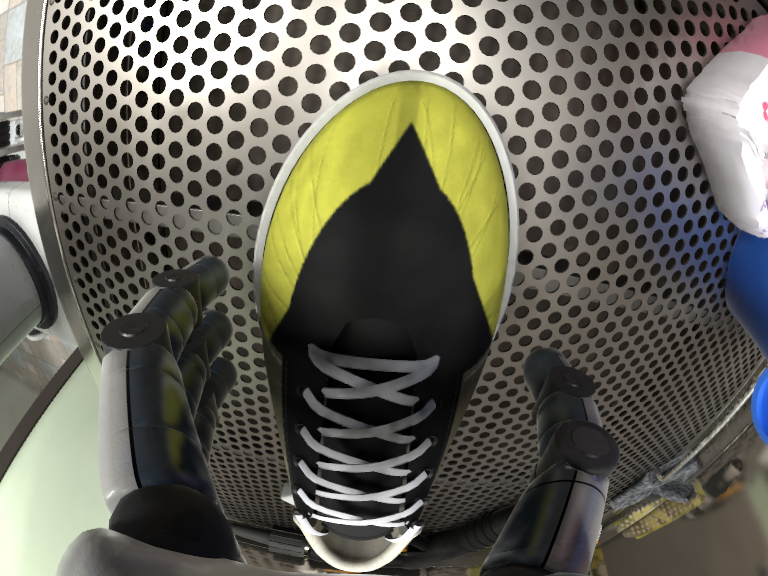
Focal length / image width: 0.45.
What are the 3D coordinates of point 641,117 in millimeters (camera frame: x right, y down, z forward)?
(120, -79, 117)

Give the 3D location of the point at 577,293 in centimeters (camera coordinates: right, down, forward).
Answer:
(10.5, 0.3, 16.9)

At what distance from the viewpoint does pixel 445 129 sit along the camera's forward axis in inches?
3.50

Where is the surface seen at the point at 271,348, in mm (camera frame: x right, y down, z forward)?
(-39, 21, 116)

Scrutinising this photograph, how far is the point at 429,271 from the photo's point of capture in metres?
0.10

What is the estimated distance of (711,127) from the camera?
93mm

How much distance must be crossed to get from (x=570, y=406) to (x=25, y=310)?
1.874 ft

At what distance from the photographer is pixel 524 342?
14.30 inches

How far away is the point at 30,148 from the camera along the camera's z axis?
0.412 ft

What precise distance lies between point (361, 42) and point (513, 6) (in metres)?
0.06

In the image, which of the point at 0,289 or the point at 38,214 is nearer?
the point at 38,214

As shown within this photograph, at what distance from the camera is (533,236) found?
29.6cm

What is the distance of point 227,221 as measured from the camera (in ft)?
0.51

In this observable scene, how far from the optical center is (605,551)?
1.188ft

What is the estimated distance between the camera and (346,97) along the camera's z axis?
9.6cm

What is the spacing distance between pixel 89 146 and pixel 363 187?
0.666 feet

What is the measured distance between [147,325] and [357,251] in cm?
5.8

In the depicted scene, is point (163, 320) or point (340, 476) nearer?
point (163, 320)

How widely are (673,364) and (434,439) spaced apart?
222mm

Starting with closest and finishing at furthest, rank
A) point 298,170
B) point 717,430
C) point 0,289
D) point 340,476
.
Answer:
1. point 298,170
2. point 340,476
3. point 717,430
4. point 0,289

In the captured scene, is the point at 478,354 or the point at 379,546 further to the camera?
the point at 379,546

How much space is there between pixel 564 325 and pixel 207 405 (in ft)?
1.17

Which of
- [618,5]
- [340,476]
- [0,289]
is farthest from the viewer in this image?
[0,289]
